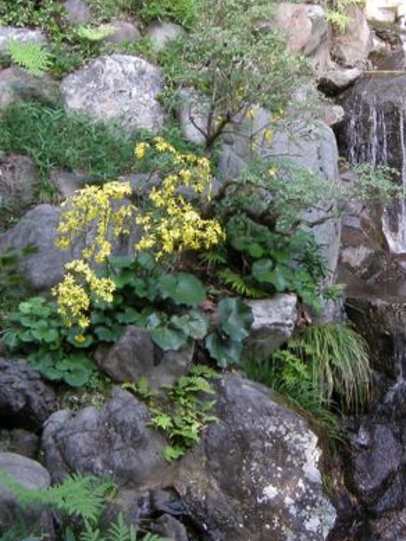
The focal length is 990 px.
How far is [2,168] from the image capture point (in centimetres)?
835

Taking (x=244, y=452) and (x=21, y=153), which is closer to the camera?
(x=244, y=452)

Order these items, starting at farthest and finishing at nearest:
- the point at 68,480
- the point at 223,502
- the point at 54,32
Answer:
the point at 54,32
the point at 223,502
the point at 68,480

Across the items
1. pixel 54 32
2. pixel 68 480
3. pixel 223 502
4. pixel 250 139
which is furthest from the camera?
pixel 54 32

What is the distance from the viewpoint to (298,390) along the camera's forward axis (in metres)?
7.78

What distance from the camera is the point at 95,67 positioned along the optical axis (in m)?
9.36

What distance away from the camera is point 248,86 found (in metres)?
7.84

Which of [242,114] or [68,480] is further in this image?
[242,114]

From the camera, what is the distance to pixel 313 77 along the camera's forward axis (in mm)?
9769

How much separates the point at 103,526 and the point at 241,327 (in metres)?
1.94

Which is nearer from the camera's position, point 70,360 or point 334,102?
point 70,360

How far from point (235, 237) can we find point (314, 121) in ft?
5.15

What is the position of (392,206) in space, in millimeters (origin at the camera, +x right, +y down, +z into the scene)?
(2174, -732, 11194)

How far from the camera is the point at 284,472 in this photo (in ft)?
22.0

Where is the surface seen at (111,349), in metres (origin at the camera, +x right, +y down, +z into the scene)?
(-0.64, 0.56, 7.10)

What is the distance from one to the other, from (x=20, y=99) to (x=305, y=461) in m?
4.31

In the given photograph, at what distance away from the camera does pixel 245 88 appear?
7.86 m

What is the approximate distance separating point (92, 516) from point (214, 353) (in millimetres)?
2217

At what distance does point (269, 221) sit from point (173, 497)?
246 centimetres

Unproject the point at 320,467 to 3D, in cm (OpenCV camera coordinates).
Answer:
(87, 145, 731)

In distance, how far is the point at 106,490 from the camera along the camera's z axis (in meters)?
6.03

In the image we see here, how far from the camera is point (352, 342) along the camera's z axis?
8.10 m

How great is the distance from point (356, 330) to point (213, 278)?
1.54 meters
